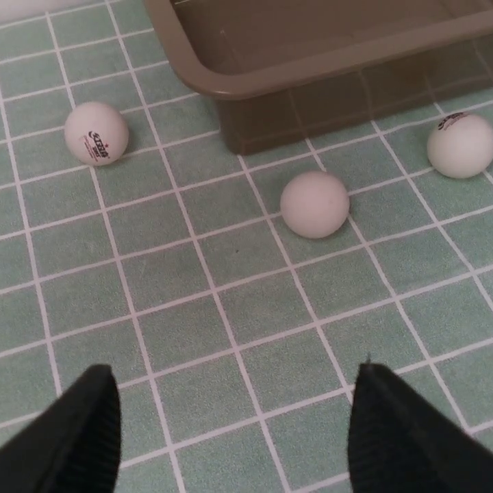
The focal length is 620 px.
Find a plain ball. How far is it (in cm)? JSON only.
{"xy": [315, 199], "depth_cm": 34.9}
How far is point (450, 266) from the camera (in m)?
0.361
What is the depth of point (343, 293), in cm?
35.4
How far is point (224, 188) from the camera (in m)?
0.396
